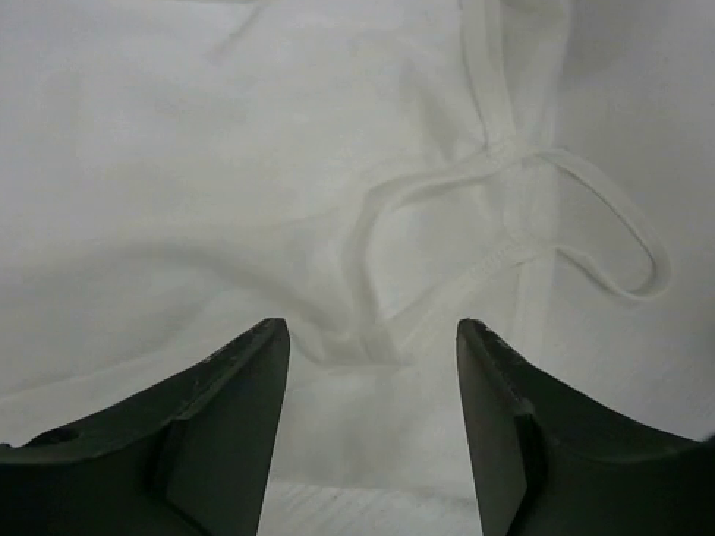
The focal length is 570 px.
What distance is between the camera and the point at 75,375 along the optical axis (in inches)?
6.69

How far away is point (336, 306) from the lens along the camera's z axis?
19.7 cm

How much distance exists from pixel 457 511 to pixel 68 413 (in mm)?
136

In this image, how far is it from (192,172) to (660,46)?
0.704 ft

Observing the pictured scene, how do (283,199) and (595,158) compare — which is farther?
(595,158)

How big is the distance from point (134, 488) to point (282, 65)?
15.9 centimetres

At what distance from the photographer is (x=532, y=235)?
225mm

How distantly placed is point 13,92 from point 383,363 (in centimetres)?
14.1

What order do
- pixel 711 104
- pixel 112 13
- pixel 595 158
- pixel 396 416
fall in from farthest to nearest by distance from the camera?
pixel 711 104 → pixel 595 158 → pixel 396 416 → pixel 112 13

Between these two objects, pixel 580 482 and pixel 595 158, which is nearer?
pixel 580 482

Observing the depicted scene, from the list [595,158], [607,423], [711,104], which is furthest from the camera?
[711,104]

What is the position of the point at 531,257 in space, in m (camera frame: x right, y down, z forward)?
(0.069, -0.004, 0.224)

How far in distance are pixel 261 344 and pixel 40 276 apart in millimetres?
82

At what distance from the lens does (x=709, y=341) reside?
0.833ft

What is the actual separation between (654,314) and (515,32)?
134 millimetres

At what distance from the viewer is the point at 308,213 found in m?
0.195

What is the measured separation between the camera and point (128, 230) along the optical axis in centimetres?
17.7

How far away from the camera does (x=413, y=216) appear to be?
0.208 metres

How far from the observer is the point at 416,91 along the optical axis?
211 mm

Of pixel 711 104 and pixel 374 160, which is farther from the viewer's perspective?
pixel 711 104

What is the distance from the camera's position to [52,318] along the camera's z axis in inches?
6.65

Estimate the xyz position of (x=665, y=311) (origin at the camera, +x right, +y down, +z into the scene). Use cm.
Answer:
(13.7, 1.9, 24.6)

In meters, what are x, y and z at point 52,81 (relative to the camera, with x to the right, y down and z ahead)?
(-0.090, -0.055, 0.172)
